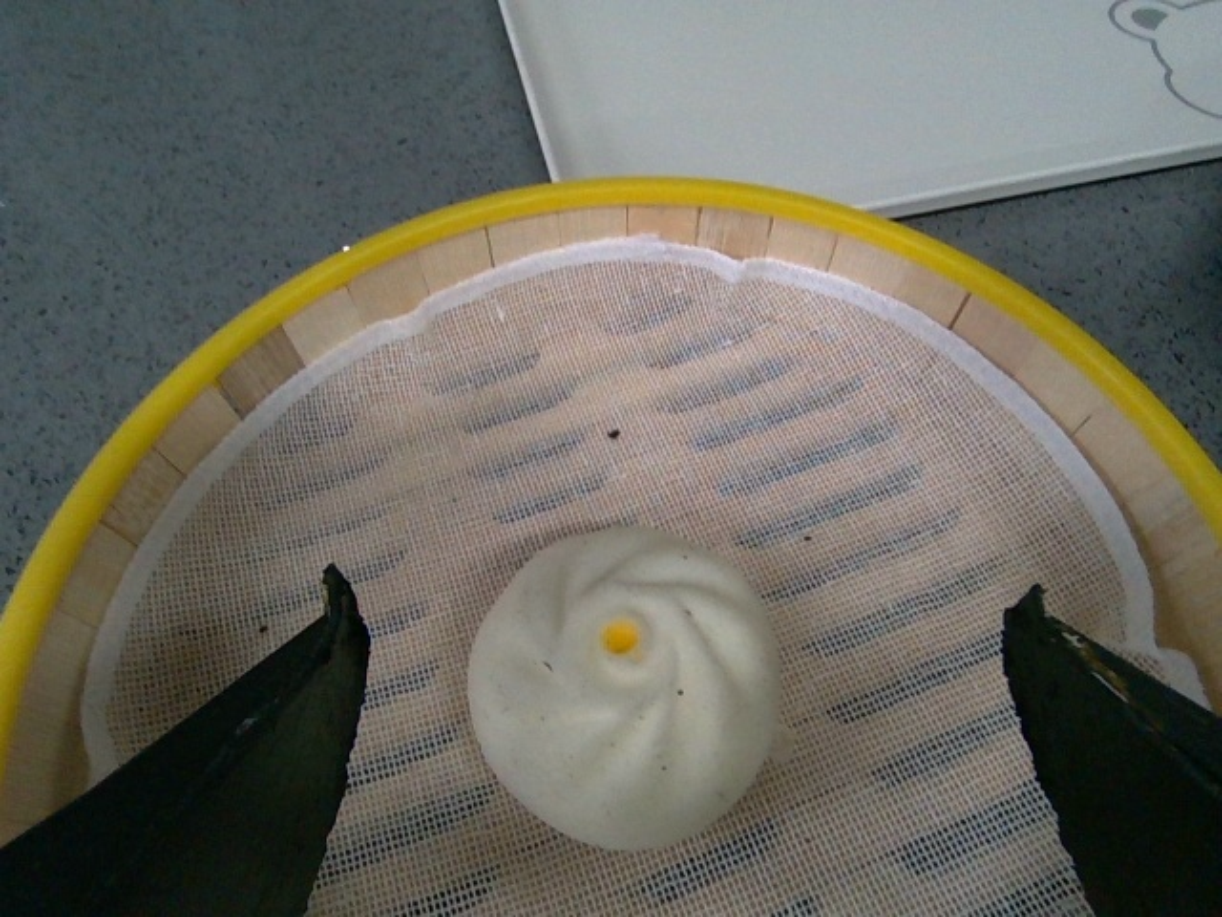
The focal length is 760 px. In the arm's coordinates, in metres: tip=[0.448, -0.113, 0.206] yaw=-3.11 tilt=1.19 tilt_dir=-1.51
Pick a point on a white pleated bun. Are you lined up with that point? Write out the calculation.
White pleated bun: pixel (625, 686)
Where the gripper would land if lowered straight down: (673, 701)
Offset right in the image ≈ -0.008 m
Offset up in the image ≈ 0.002 m
Image right, in the arm's axes = (cos(yaw), sin(yaw)) = (cos(-3.11), sin(-3.11)) = (-1.000, -0.032)
Image up, in the arm's axes = (-sin(yaw), cos(yaw)) = (0.032, -1.000)
Move = offset right × image right + offset up × image up = -0.008 × (-1.000, -0.032) + 0.002 × (0.032, -1.000) = (0.008, -0.002) m
Goal = tip + move = (0.448, -0.113) + (0.008, -0.002) = (0.456, -0.115) m
Distance to move = √(0.008² + (-0.002)²) = 0.008 m
Lined up (within 0.02 m)? 0.008 < 0.02, so yes
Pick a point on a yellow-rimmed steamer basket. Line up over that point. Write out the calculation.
Yellow-rimmed steamer basket: pixel (230, 335)
Where the gripper would land if lowered straight down: (673, 701)
Offset right in the image ≈ -0.090 m
Offset up in the image ≈ 0.074 m
Image right, in the arm's axes = (cos(yaw), sin(yaw)) = (cos(-3.11), sin(-3.11)) = (-1.000, -0.032)
Image up, in the arm's axes = (-sin(yaw), cos(yaw)) = (0.032, -1.000)
Move = offset right × image right + offset up × image up = -0.090 × (-1.000, -0.032) + 0.074 × (0.032, -1.000) = (0.092, -0.071) m
Goal = tip + move = (0.448, -0.113) + (0.092, -0.071) = (0.540, -0.184) m
Distance to move = √(0.092² + (-0.071)²) = 0.116 m
Already lined up (within 0.02 m)? 0.116 ≥ 0.02, so no
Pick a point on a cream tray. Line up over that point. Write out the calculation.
Cream tray: pixel (860, 94)
Where the gripper would land if lowered straight down: (673, 701)
Offset right in the image ≈ 0.088 m
Offset up in the image ≈ 0.262 m
Image right, in the arm's axes = (cos(yaw), sin(yaw)) = (cos(-3.11), sin(-3.11)) = (-1.000, -0.032)
Image up, in the arm's axes = (-sin(yaw), cos(yaw)) = (0.032, -1.000)
Move = offset right × image right + offset up × image up = 0.088 × (-1.000, -0.032) + 0.262 × (0.032, -1.000) = (-0.080, -0.265) m
Goal = tip + move = (0.448, -0.113) + (-0.080, -0.265) = (0.368, -0.378) m
Distance to move = √((-0.080)² + (-0.265)²) = 0.277 m
Already lined up (within 0.02 m)? 0.277 ≥ 0.02, so no
